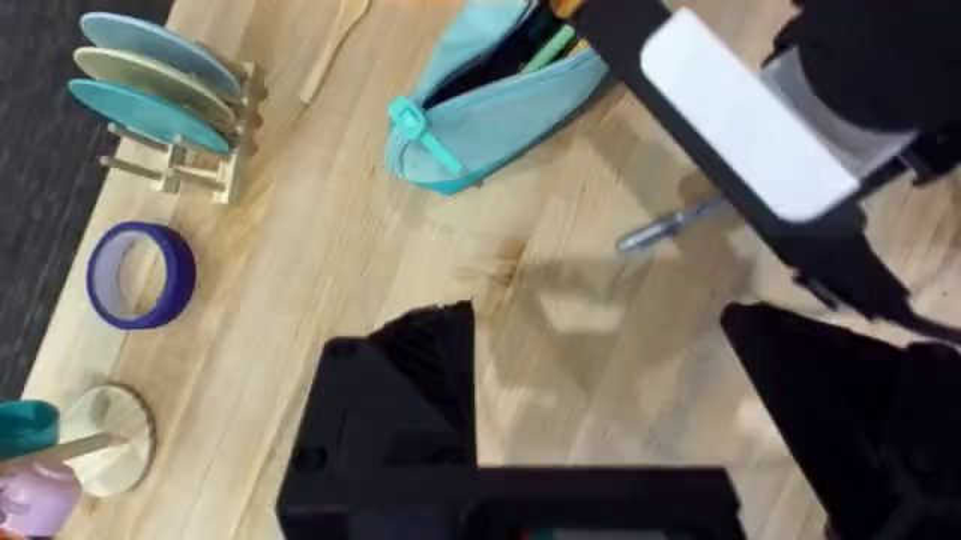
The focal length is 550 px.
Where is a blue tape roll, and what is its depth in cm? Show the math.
Location: (131, 231)
Opposite edges: (87, 276), (194, 276)
Apparent span = 194 - 87 = 107 px
Actual span ≈ 10.1 cm
Depth = focal length · actual span / apparent span = 550 · 10.1 / 107 = 51.9 cm
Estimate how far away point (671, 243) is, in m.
0.40
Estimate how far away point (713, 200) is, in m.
0.37
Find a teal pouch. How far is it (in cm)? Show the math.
Location: (482, 110)
Opposite edges: (432, 55), (530, 146)
Apparent span = √((530 - 432)² + (146 - 55)²) = 134 px
Actual span ≈ 9.4 cm
Depth = focal length · actual span / apparent span = 550 · 9.4 / 134 = 38.6 cm
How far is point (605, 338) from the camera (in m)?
0.41
